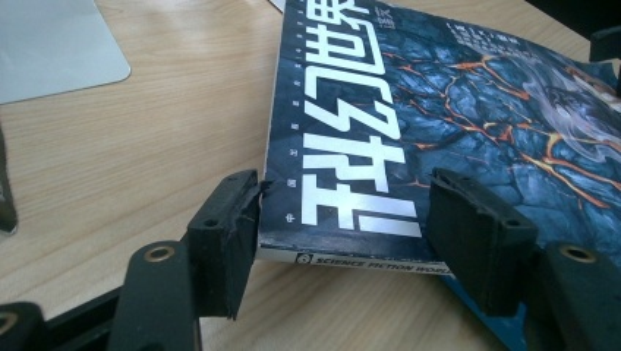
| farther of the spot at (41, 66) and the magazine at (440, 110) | The spot at (41, 66) |
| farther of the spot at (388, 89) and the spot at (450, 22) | The spot at (450, 22) |
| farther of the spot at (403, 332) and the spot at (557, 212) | The spot at (403, 332) |
